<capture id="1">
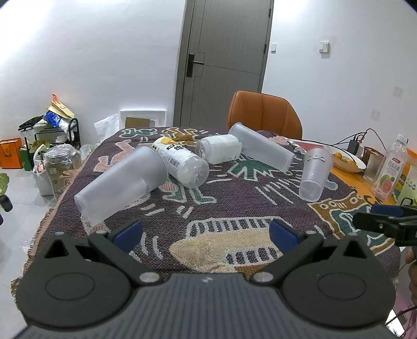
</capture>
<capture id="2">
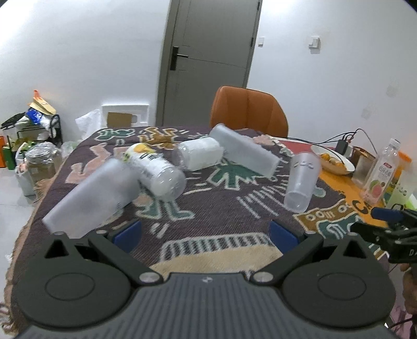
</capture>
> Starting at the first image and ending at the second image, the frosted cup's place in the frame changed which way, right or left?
right
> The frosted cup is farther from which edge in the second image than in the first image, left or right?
left
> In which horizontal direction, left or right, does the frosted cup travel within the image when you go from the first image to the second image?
right
